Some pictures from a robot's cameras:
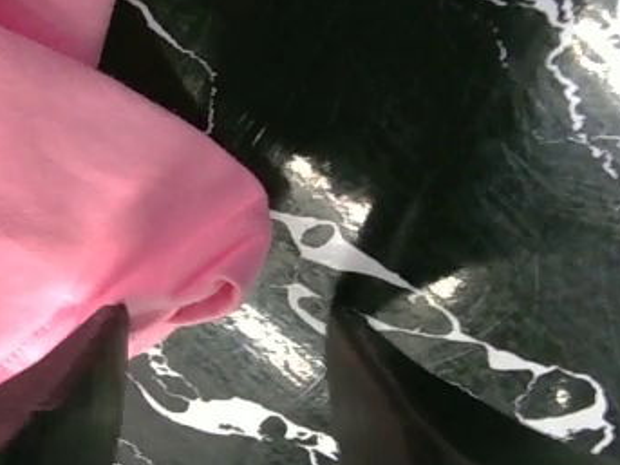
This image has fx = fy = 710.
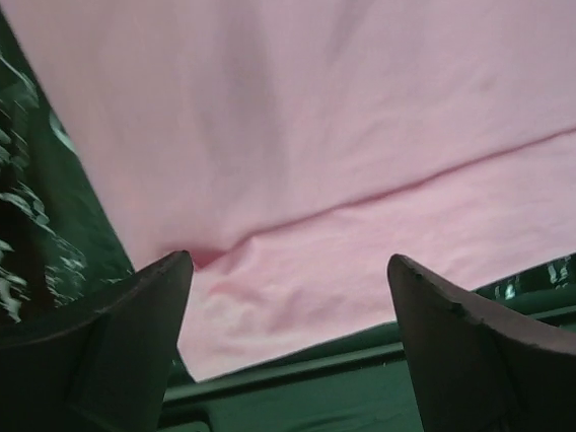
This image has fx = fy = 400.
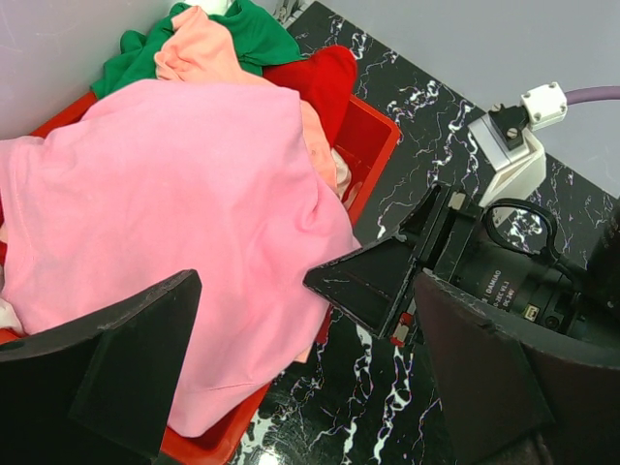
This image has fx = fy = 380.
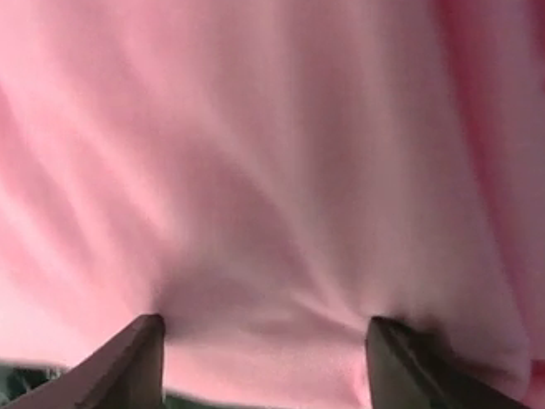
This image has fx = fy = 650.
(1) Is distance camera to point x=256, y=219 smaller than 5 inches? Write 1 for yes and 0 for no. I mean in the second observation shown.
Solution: 0
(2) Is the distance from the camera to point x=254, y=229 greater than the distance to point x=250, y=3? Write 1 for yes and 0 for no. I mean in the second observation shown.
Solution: 1
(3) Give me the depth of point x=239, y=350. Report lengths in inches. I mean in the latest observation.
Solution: 6.3 inches.
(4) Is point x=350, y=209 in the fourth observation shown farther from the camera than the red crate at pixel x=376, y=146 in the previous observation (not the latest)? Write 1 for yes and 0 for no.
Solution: 0
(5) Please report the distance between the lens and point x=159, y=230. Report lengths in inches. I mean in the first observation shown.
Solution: 5.3 inches.
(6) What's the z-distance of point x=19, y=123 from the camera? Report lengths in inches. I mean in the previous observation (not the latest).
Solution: 12.6 inches.
